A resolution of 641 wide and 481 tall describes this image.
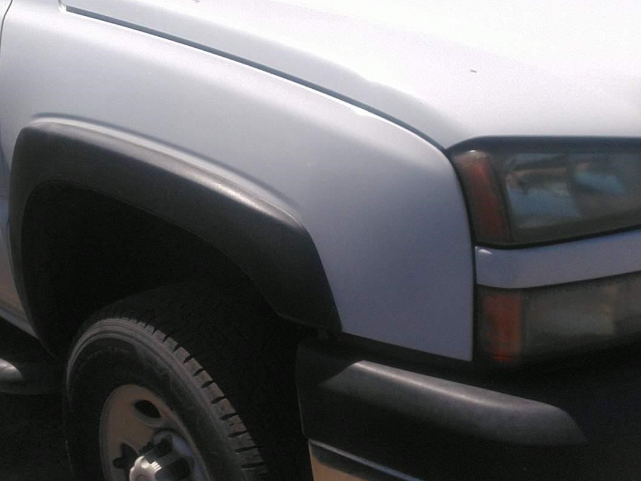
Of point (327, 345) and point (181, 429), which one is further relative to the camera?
point (181, 429)

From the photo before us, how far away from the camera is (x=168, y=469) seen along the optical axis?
2215 mm

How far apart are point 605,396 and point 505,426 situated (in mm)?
161

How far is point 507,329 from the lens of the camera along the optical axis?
5.37 ft

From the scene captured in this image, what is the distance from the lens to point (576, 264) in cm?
165

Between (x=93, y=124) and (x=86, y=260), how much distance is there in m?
0.46

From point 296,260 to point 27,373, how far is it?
1.17m

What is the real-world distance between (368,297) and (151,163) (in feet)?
1.71

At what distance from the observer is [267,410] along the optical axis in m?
1.96

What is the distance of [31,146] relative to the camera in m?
2.28

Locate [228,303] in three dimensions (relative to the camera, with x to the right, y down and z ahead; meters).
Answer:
(-0.17, 0.12, 2.11)

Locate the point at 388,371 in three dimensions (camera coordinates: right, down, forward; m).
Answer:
(0.10, 0.20, 1.70)

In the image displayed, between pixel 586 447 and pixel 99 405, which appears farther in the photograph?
pixel 99 405

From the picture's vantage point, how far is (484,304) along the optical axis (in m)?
1.63

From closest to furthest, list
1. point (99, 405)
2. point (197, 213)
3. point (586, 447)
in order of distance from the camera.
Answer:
point (586, 447)
point (197, 213)
point (99, 405)

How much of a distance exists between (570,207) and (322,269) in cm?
38

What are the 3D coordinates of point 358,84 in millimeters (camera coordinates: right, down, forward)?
(58, -241, 1738)

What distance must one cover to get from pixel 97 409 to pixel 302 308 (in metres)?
0.83

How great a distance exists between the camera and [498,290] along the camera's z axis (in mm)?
1627

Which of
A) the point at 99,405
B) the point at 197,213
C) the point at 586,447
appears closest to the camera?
the point at 586,447

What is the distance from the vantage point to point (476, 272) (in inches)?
64.3

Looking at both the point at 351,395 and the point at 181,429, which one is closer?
the point at 351,395

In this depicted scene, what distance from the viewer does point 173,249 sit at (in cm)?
239
